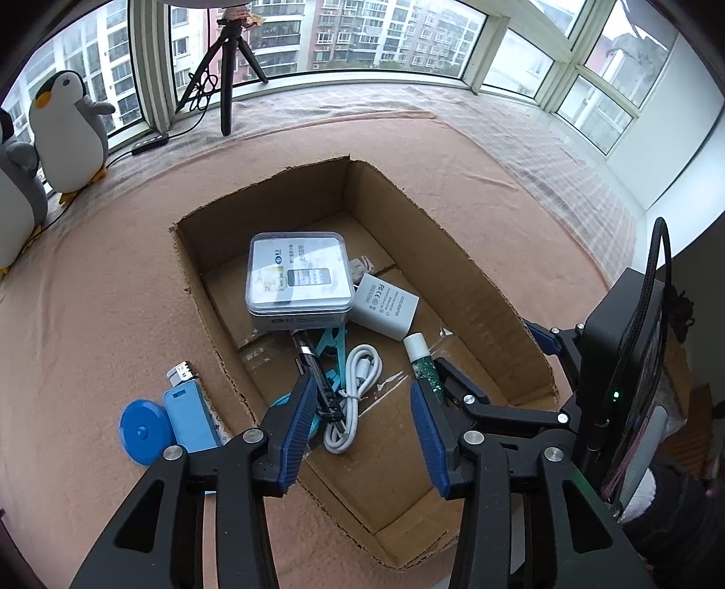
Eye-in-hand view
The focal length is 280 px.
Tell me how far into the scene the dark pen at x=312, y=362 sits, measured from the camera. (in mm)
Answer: 173 millimeters.
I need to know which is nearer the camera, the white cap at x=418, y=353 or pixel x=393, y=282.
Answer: The white cap at x=418, y=353, it seems.
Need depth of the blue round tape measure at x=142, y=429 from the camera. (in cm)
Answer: Looks like 13.8 centimeters.
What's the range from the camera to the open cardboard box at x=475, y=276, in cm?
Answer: It's roughly 19.3 centimeters from the lens.
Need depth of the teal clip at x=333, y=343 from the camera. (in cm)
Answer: About 19.3 centimeters from the camera.
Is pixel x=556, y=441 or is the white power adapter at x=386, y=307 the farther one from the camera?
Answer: I think the white power adapter at x=386, y=307.
